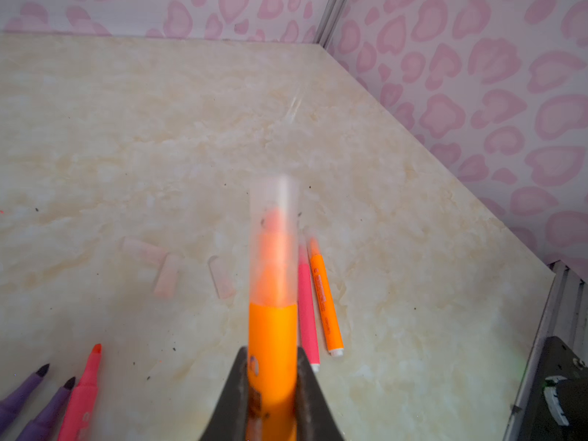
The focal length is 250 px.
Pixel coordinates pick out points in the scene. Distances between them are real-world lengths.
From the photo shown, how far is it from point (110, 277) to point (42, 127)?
0.192 metres

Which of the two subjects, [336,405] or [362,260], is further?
[362,260]

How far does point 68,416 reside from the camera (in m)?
0.144

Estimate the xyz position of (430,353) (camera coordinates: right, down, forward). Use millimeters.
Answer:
(154, 143, 300)

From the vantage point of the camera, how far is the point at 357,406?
0.776 ft

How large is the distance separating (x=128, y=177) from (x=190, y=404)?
22.0 cm

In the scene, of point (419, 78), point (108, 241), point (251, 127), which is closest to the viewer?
point (108, 241)

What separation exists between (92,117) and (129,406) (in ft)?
0.984

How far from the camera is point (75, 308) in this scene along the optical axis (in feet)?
0.599

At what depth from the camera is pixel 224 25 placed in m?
0.517

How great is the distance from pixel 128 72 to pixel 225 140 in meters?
0.177

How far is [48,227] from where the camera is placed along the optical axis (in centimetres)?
20.3

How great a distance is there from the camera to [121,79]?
33.2cm

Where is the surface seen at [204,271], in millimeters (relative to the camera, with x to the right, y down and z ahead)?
(-91, 48, 241)

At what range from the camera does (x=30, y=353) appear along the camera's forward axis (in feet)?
0.520

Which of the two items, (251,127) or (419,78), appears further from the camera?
(419,78)

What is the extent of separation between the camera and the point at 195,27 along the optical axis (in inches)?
18.97
